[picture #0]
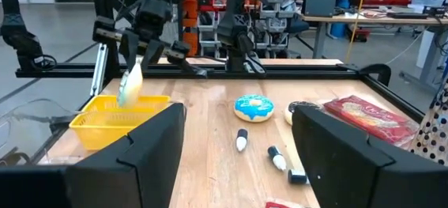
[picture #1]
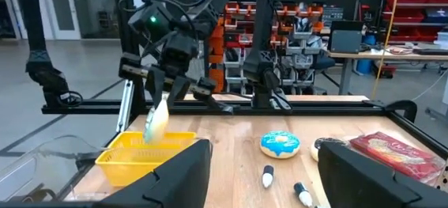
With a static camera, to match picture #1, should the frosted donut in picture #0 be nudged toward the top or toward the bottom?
toward the bottom
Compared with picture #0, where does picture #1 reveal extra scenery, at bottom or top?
top
